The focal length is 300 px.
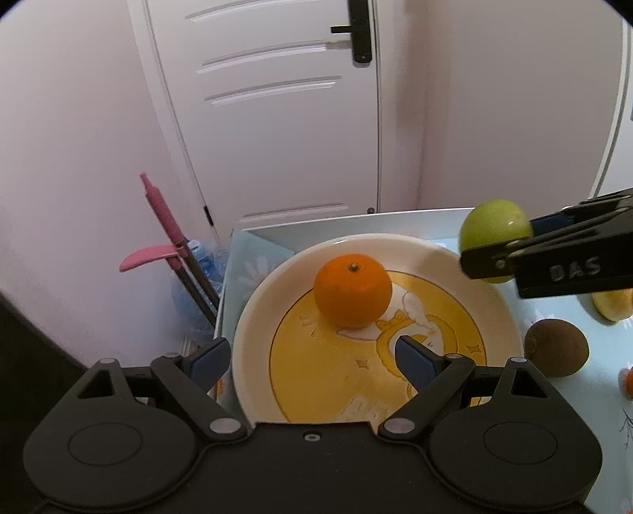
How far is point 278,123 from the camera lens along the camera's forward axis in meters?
0.976

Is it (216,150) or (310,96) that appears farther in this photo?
(216,150)

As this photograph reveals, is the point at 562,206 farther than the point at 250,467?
Yes

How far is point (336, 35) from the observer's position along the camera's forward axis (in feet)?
2.421

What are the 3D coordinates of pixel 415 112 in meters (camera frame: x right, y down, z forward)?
(0.392, -0.615, 0.951)

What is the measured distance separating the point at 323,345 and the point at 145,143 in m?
0.976

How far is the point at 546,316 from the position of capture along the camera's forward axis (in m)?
0.207

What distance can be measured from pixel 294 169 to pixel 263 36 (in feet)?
1.790

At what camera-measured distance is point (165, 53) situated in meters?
0.714

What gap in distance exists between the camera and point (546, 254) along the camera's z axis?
3.37 inches

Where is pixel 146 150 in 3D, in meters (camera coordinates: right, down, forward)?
(-0.567, -0.424, 0.826)

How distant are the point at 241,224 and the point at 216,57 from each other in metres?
0.742

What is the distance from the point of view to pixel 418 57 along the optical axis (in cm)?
78.5

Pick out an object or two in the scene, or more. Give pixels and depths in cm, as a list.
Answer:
- orange (353,291): 19.6 cm

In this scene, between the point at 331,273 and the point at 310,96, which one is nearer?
the point at 331,273

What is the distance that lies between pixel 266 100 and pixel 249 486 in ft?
3.588

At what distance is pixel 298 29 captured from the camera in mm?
720

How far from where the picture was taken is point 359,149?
3.518 ft
